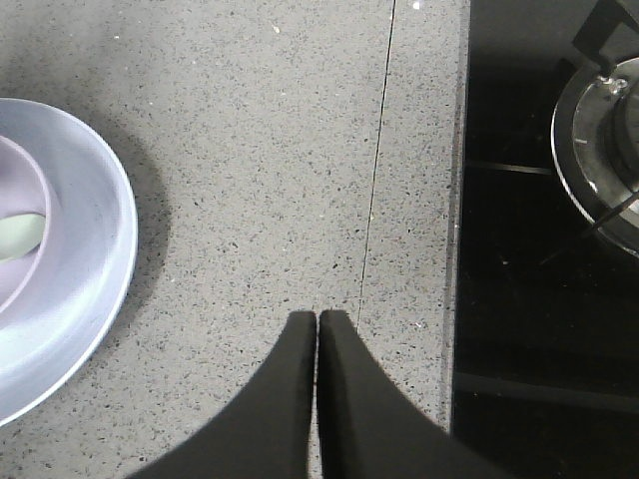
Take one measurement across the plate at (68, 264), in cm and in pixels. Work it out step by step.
Actual size ≈ 17.4 cm
Edge pixels: (68, 114), (68, 378)
Size in the image = 378 - 114 = 264 px
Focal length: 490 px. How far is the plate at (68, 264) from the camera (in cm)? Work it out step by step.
Distance = focal length × actual size / size in the image = 490 × 17.4 / 264 = 32.3 cm
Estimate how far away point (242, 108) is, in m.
0.37
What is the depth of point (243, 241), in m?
0.34
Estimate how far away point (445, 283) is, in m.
0.32
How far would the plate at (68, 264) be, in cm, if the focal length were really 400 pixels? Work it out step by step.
Distance = focal length × actual size / size in the image = 400 × 17.4 / 264 = 26.4 cm
